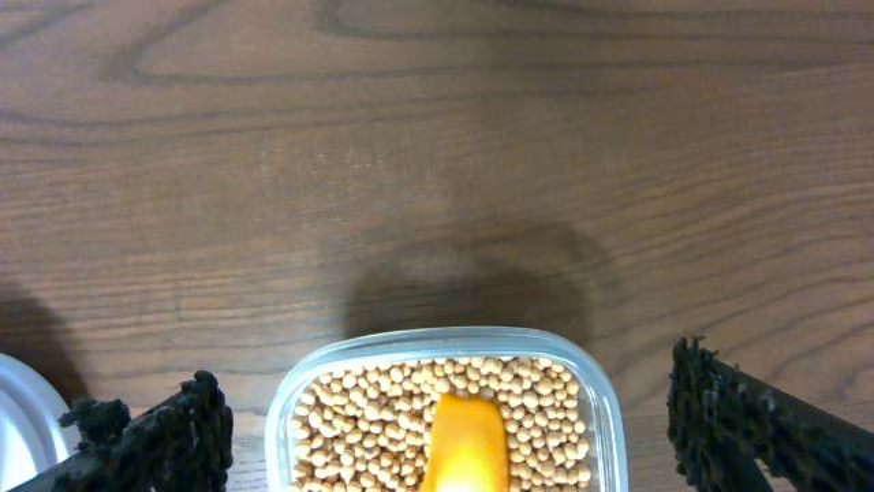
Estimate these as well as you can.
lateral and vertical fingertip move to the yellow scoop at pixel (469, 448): 15 mm right, 88 mm down.
